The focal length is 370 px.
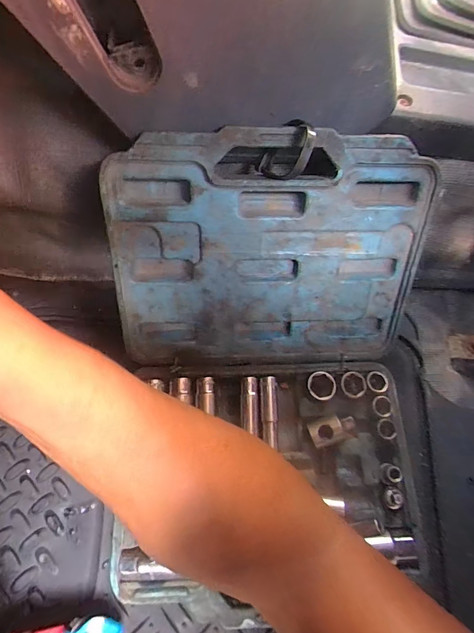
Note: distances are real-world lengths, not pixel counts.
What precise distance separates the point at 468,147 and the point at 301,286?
0.558ft

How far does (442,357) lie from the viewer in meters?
0.383

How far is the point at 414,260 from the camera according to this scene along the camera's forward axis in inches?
11.65

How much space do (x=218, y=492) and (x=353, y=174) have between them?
22.5 centimetres

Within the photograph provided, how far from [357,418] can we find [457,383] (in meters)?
0.124

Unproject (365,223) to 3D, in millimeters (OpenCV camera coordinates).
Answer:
(99, -72, 281)

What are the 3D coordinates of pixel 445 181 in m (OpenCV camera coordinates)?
(0.180, -0.116, 0.311)

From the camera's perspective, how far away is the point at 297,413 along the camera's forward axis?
33.3 centimetres

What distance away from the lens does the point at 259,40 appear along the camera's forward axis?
20.0 cm

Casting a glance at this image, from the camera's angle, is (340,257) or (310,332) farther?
(310,332)

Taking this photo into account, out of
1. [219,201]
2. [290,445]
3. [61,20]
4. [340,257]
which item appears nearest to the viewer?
[61,20]

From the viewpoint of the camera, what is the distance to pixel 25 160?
0.930 feet

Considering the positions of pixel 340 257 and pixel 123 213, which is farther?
pixel 340 257

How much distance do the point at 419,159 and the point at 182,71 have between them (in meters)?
0.169

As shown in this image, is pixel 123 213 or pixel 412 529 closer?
pixel 123 213

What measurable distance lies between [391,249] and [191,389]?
8.23 inches

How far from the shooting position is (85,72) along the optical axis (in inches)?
8.06

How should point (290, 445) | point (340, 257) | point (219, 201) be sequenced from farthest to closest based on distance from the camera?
point (290, 445)
point (340, 257)
point (219, 201)

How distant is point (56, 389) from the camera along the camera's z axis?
5.63 inches

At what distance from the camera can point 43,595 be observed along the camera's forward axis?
1.002 feet

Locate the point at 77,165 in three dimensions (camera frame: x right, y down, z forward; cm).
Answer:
(-12.7, -12.0, 28.9)

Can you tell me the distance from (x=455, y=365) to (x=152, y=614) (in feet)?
1.162

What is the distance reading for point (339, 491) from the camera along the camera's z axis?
31.8 centimetres
